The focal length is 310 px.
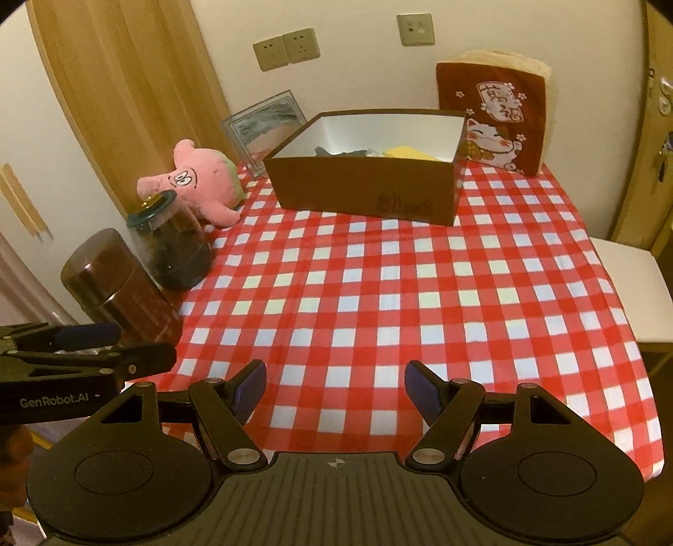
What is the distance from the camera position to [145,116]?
1.629ft

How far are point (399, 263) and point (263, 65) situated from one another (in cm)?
69.3

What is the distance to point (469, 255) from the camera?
0.442m

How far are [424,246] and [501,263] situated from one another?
0.405 ft

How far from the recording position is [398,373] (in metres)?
0.344

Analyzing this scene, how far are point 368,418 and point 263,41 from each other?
0.895 meters

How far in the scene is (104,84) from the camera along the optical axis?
0.372 meters

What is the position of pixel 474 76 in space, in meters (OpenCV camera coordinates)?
(0.267, -0.413, 0.458)

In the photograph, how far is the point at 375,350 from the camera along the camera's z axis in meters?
0.372

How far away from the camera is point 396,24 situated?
0.561 m

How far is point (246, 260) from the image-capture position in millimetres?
545

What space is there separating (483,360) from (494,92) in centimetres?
49.5

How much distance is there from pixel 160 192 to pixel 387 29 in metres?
0.660

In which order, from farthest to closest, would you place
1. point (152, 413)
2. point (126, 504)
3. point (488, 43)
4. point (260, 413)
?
point (488, 43) → point (260, 413) → point (152, 413) → point (126, 504)

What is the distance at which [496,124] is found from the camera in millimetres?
506

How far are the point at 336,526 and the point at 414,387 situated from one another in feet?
0.293

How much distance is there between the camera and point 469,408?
76 mm

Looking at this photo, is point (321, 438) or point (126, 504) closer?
point (126, 504)

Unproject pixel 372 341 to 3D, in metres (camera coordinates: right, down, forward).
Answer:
(0.045, 0.062, 0.381)

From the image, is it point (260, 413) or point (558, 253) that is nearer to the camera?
point (260, 413)

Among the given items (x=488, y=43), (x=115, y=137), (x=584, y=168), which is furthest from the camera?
(x=584, y=168)

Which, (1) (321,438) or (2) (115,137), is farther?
(2) (115,137)

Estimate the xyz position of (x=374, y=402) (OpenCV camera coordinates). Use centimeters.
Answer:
(4.2, 12.1, 32.7)
